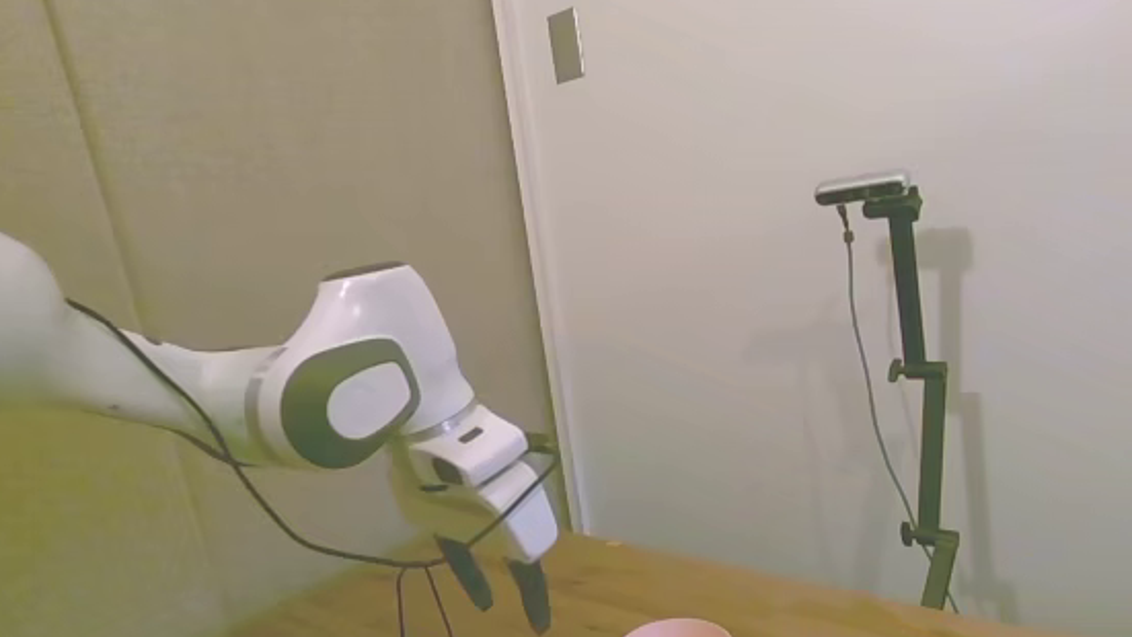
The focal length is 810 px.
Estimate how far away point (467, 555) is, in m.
0.776
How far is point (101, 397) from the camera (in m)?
0.551
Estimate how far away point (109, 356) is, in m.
0.553
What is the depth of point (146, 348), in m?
0.578
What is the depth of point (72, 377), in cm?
52.0
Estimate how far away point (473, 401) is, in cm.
67.6
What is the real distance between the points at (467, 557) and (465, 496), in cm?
11.6
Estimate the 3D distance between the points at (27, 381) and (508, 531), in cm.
33.7
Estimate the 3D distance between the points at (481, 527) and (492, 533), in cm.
1.3
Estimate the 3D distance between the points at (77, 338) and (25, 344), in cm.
9.6
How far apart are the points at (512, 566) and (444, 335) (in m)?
0.205
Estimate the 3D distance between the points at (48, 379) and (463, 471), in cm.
27.3
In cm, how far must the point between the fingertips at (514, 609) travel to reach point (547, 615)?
4.8
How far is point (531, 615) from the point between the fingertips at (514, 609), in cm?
5.2
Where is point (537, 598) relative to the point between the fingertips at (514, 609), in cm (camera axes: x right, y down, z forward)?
2.6, -2.1, -5.0
